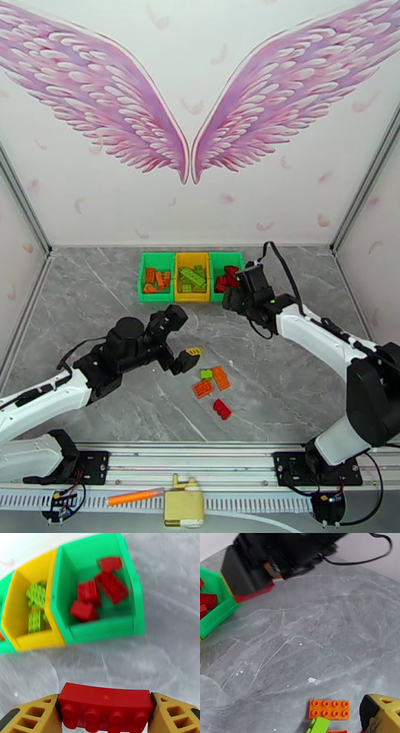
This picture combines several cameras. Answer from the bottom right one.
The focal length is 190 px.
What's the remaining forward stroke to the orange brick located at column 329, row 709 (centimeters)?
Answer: 10.1
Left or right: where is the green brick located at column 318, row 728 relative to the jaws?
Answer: right
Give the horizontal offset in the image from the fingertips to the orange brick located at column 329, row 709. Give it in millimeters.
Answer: 74 right
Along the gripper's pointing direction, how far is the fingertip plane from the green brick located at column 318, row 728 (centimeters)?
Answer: 6.2
